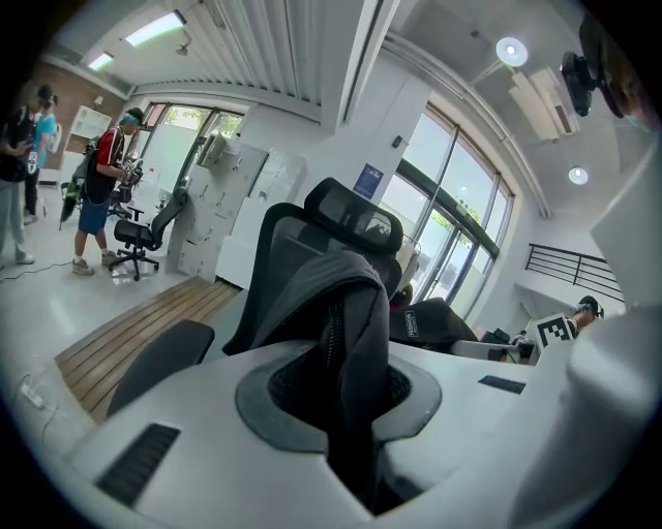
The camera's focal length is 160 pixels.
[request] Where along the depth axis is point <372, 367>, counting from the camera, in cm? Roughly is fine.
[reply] 7
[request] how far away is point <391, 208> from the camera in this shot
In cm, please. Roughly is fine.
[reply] 240
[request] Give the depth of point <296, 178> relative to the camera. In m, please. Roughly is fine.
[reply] 1.62
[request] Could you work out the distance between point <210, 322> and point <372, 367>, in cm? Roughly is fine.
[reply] 148
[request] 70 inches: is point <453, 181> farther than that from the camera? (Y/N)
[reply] Y
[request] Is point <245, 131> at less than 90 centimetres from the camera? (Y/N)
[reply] N
